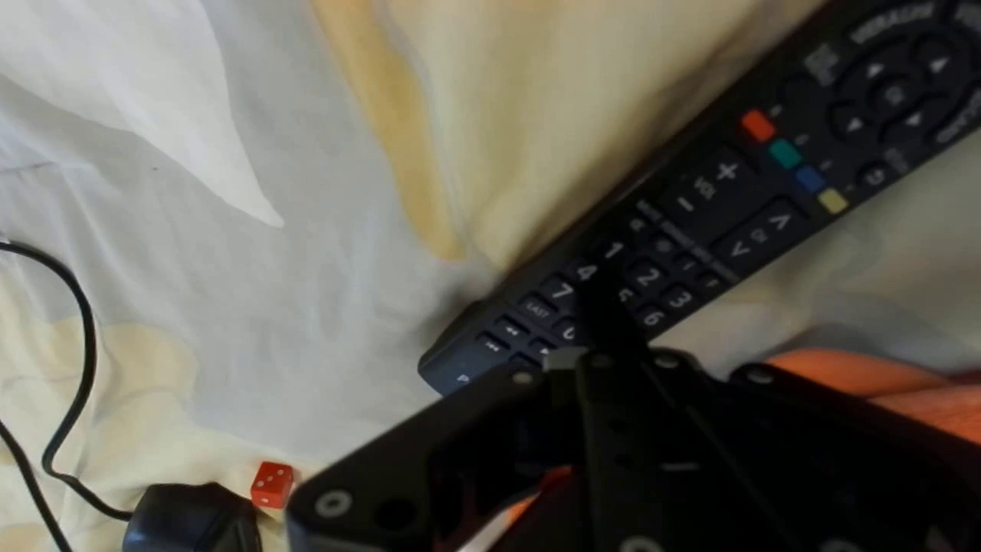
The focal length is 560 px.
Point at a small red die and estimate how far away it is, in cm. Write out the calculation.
Pixel: (273, 478)
Edges: (266, 506), (277, 463)
Span in pixels = √((277 - 266)² + (506 - 463)²) = 44 px
Real span ≈ 2.1 cm
Depth = focal length × real span / span in pixels = 560 × 2.1 / 44 = 26.7 cm
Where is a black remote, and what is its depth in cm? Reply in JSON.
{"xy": [856, 102], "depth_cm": 12.9}
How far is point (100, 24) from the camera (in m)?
0.183
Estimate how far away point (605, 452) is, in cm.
9.0
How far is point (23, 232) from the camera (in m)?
0.245
